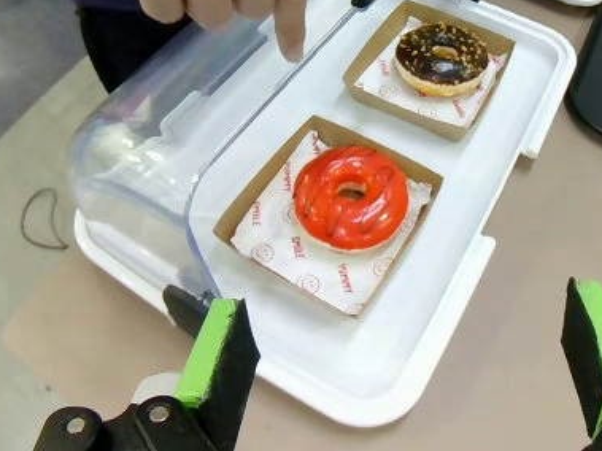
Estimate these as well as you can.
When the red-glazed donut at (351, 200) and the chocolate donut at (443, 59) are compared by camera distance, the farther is the chocolate donut.
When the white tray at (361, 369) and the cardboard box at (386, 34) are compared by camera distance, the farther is the cardboard box.
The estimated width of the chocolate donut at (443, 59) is 9.3 centimeters.
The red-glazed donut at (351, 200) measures 8.9 centimeters across.
